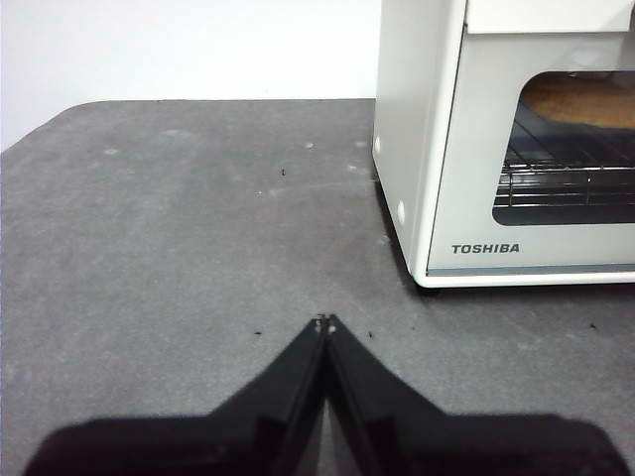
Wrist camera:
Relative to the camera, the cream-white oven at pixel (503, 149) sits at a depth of 23.4 cm.
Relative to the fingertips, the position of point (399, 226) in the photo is higher.
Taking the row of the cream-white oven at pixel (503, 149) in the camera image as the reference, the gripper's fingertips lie below it.
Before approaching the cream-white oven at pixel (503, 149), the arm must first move 9.1 cm right and 3.2 cm up.
